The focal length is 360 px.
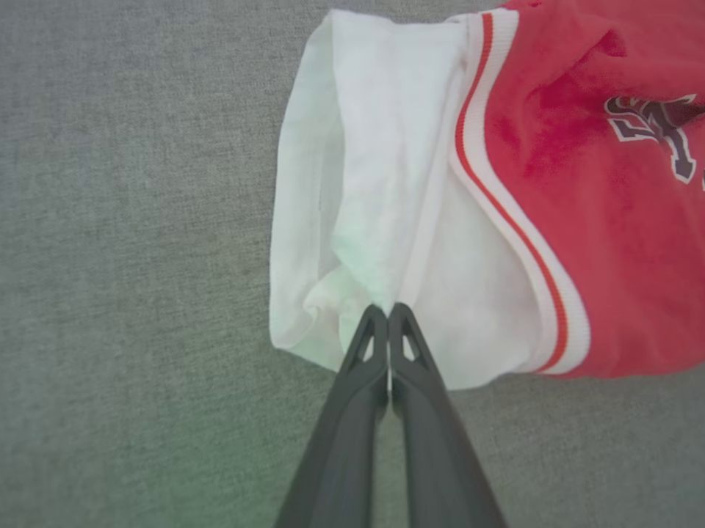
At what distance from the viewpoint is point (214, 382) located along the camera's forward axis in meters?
0.124

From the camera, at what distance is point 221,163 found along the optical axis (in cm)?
14.0

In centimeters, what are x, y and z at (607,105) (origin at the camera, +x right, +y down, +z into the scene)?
(12.2, -7.6, 15.5)

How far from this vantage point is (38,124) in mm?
132

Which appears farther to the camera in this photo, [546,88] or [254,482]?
[546,88]

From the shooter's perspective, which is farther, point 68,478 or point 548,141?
point 548,141

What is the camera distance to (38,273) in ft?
0.393

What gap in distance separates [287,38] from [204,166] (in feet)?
0.234

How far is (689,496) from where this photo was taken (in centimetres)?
12.7

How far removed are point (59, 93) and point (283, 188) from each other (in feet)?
0.293

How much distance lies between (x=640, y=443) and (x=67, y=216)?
8.84 inches

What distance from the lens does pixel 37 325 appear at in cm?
11.6

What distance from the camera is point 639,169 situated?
0.481ft

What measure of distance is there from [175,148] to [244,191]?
0.095ft

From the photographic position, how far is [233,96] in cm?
14.7

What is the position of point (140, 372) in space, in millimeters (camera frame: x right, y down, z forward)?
(-66, 34, 120)

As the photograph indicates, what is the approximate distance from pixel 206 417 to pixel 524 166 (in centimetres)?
15.3

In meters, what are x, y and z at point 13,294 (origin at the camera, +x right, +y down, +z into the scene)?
(-0.104, 0.009, 0.117)

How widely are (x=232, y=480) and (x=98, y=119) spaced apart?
0.134 metres

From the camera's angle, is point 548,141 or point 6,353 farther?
point 548,141

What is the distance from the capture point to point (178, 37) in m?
0.149
